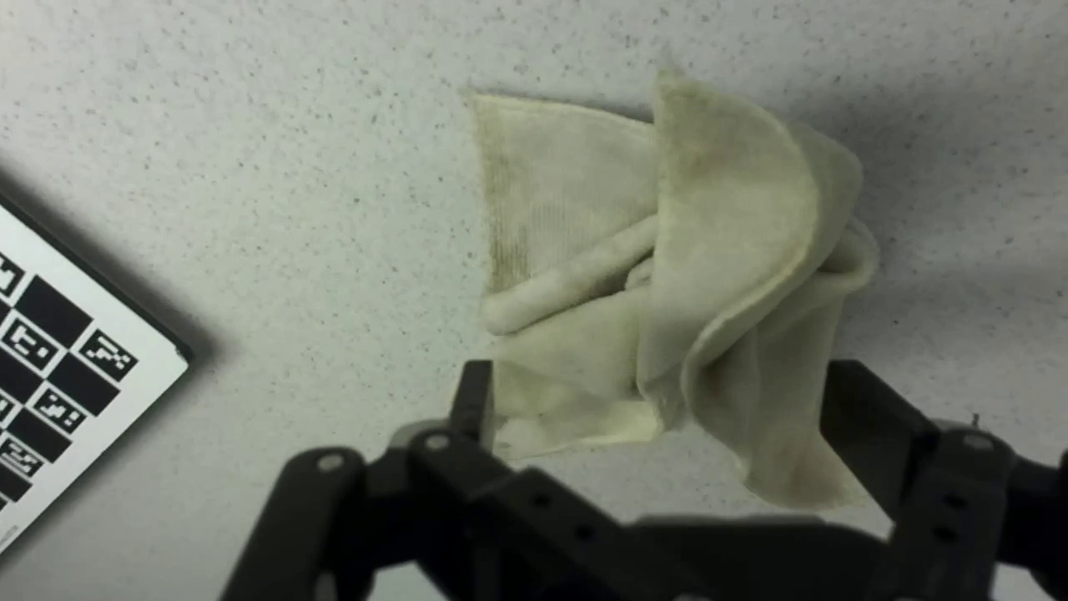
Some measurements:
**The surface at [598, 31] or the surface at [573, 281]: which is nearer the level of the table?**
the surface at [598, 31]

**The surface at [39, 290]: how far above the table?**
1.6 centimeters

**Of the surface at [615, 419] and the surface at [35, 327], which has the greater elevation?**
the surface at [615, 419]

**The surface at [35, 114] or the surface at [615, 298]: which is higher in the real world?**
the surface at [615, 298]

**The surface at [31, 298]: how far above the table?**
1.6 centimeters

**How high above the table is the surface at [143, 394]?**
2.1 centimeters

